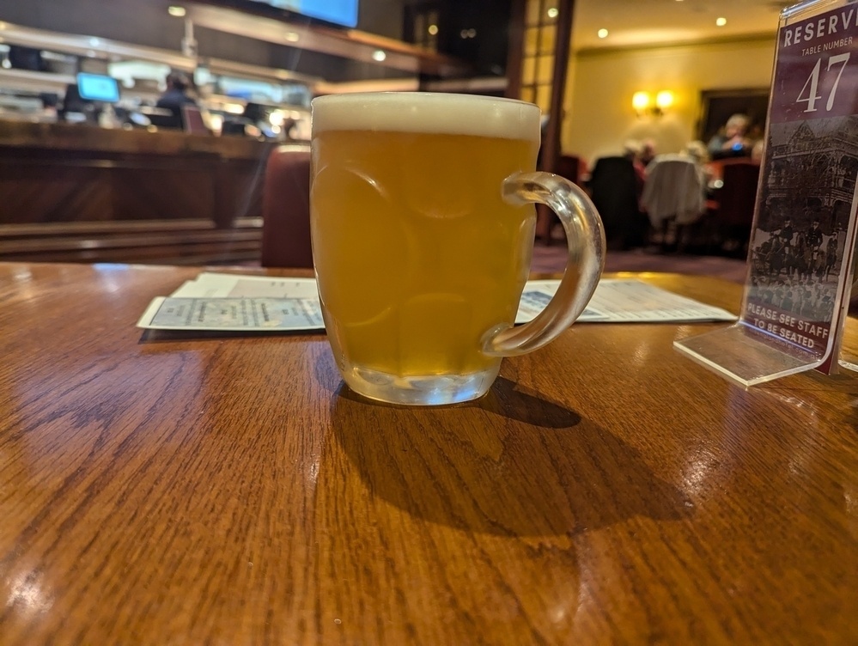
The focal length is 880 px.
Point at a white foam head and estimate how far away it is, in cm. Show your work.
Pixel: (427, 114)
Opposite edges: (313, 109), (538, 118)
Apparent span = sqrt((538 - 313)**2 + (118 - 109)**2) = 225 px
Real span ~ 9.0 cm
Depth = focal length * real span / apparent span = 880 * 9.0 / 225 = 35.2 cm
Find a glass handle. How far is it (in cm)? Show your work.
Pixel: (575, 262)
Opposite edges: (538, 348), (568, 181)
Apparent span = sqrt((568 - 538)**2 + (348 - 181)**2) = 170 px
Real span ~ 6.6 cm
Depth = focal length * real span / apparent span = 880 * 6.6 / 170 = 34.2 cm
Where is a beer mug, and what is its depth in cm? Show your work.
Pixel: (436, 239)
Opposite edges: (421, 94), (454, 401)
Apparent span = sqrt((454 - 421)**2 + (401 - 94)**2) = 309 px
Real span ~ 12.8 cm
Depth = focal length * real span / apparent span = 880 * 12.8 / 309 = 36.5 cm
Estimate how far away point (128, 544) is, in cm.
26.7
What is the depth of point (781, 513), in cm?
29.4
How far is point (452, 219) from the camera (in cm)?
36.0
